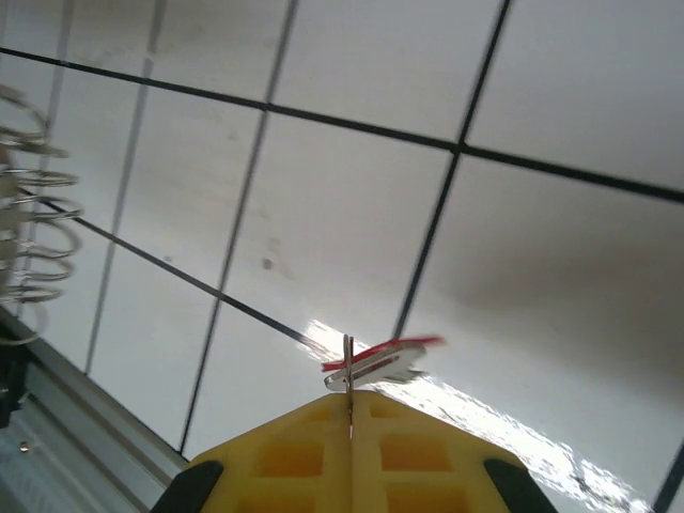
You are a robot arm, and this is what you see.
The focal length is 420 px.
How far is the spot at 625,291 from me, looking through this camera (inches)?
5.4 inches.

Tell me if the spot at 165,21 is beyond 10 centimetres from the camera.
Yep.

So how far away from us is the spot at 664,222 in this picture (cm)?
13.2 centimetres.

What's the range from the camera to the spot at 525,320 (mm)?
152 millimetres.

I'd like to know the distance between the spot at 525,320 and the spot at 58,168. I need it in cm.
32.3 centimetres.

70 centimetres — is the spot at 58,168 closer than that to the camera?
Yep.

